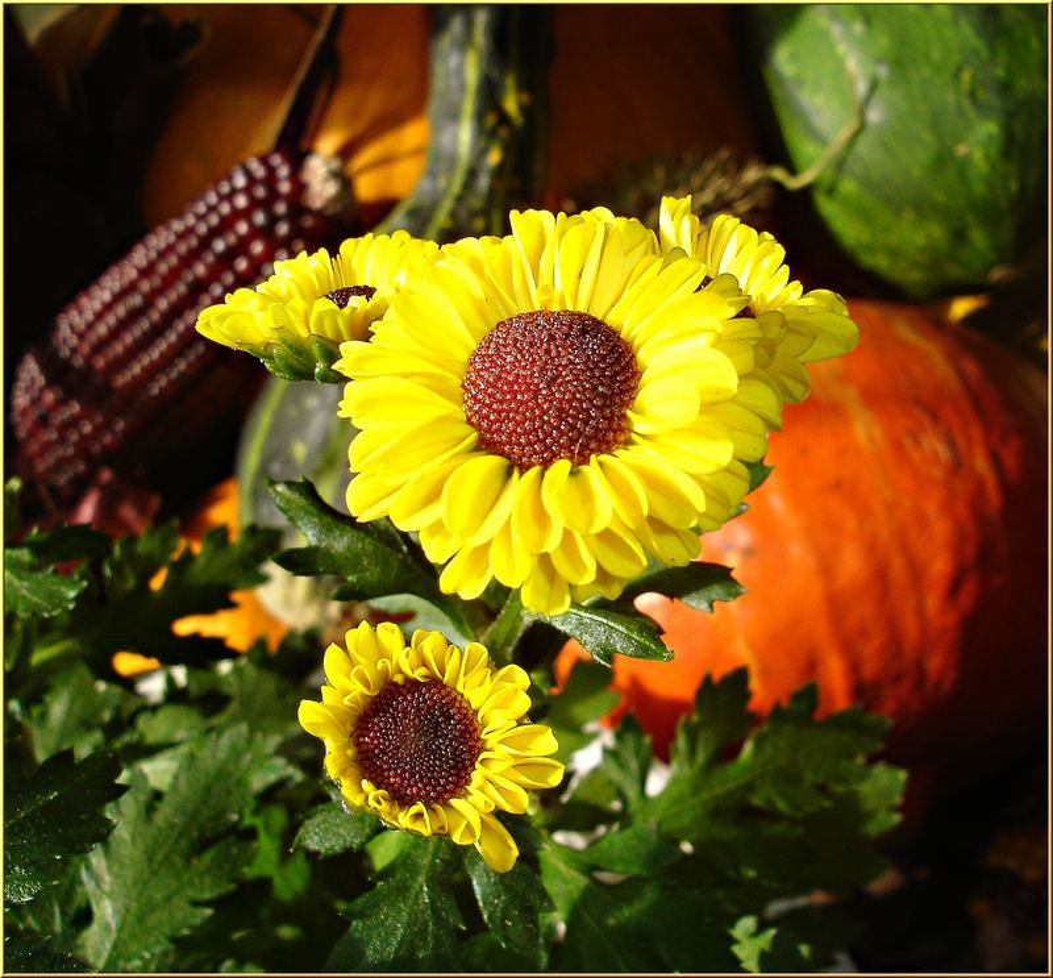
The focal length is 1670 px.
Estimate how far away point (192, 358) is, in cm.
49.2
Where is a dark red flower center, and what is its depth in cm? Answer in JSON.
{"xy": [550, 388], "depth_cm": 23.0}
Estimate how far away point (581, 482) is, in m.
0.225
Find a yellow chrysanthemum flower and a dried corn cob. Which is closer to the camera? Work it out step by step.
Yellow chrysanthemum flower: pixel (557, 407), depth ≈ 23.0 cm
Dried corn cob: pixel (150, 334), depth ≈ 48.8 cm
Comparison: 23.0 < 48.8
Answer: yellow chrysanthemum flower
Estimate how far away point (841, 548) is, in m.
0.429
